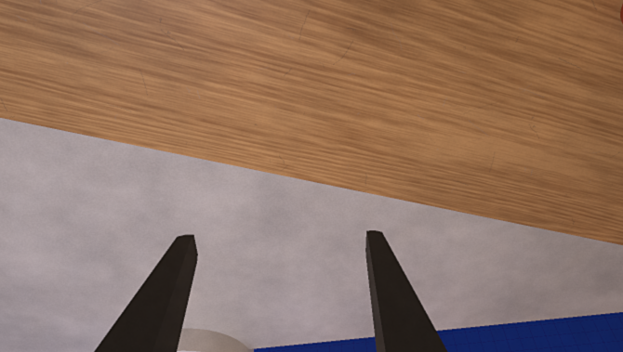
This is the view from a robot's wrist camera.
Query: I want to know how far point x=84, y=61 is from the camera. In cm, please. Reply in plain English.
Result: Point x=84, y=61 sits about 22.5 cm away.
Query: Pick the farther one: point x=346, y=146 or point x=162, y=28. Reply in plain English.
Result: That's point x=346, y=146.
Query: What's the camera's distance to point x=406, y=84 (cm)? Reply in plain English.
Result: About 23.6 cm.
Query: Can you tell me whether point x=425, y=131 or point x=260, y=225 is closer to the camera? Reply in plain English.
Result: Should be point x=425, y=131.
